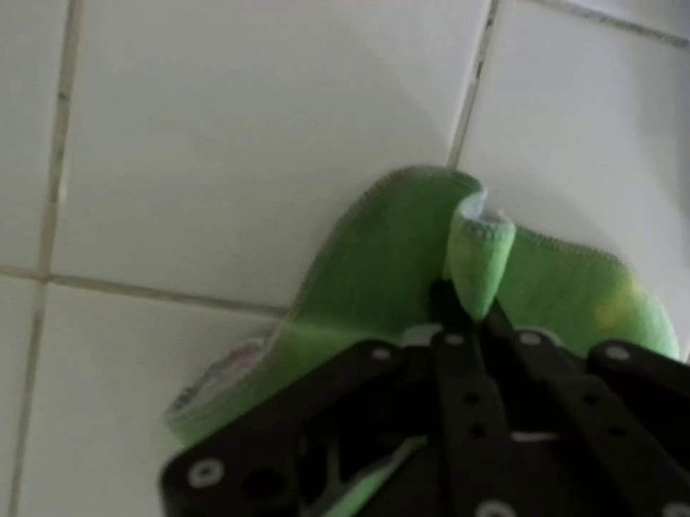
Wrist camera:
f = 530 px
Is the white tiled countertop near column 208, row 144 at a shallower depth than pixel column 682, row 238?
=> Yes.
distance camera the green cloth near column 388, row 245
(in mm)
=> ~162 millimetres.
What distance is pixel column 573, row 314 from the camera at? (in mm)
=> ~169 millimetres.
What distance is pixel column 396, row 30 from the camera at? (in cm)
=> ~15.4 centimetres.
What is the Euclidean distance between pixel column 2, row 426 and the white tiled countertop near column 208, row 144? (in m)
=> ~0.107 metres.
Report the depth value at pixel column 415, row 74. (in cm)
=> ~15.7 centimetres.
